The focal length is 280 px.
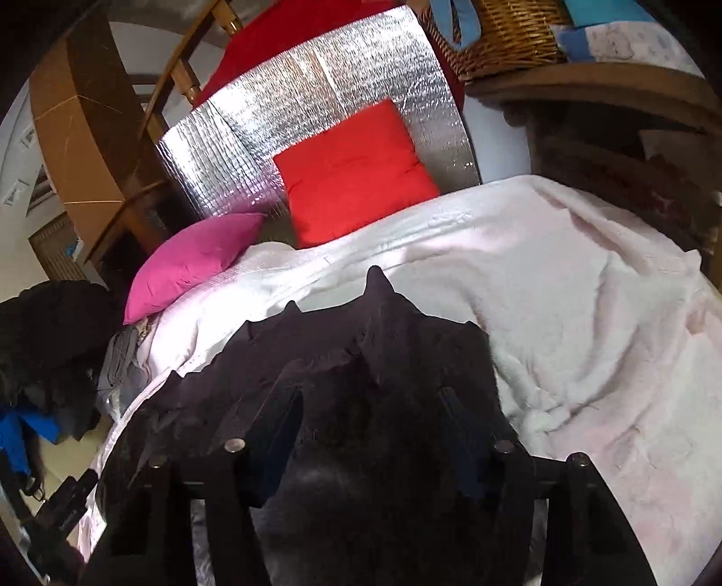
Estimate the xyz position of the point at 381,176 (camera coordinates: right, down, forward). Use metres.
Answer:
(0.037, -0.353, 0.630)

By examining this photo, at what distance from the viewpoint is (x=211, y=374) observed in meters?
0.324

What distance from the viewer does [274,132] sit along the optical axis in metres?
0.701

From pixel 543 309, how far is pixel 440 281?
13.2 centimetres

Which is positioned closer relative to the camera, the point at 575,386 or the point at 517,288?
the point at 575,386

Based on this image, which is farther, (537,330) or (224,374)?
(224,374)

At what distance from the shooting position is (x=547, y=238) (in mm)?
307

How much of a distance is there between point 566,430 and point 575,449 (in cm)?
1.7

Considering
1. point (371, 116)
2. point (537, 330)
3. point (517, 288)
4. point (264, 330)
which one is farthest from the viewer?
point (371, 116)

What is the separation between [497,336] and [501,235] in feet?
0.635

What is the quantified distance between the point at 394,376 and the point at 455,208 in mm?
417

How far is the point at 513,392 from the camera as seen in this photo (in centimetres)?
19.2

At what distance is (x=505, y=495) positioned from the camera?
52mm

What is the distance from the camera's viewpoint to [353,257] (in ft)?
1.549

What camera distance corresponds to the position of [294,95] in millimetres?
622

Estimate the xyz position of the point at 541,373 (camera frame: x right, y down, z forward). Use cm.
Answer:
(14.4, 4.6, 19.2)

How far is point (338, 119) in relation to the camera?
0.685 meters

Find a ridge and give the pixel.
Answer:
[361,361]
